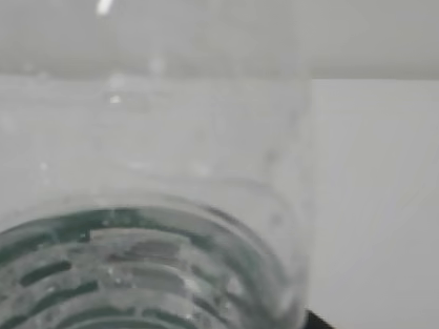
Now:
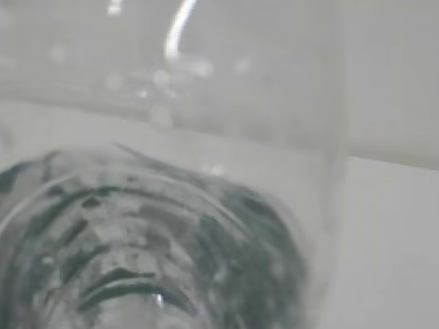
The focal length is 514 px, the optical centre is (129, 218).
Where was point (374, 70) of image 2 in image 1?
out of view
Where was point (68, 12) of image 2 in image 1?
out of view
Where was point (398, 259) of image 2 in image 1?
[432, 187]
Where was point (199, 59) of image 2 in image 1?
out of view
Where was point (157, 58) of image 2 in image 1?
out of view
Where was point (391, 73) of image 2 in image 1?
out of view
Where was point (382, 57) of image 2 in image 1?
out of view
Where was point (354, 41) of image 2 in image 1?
out of view
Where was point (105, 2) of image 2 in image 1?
out of view
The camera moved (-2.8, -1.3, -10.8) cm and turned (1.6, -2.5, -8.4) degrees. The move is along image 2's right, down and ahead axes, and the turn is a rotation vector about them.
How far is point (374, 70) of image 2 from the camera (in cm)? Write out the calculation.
Match in image 1: out of view, so can't triangulate
Depth by eye ≈ 41.6 cm
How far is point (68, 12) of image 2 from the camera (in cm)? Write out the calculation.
Match in image 1: out of view, so can't triangulate
Depth by eye ≈ 38.3 cm
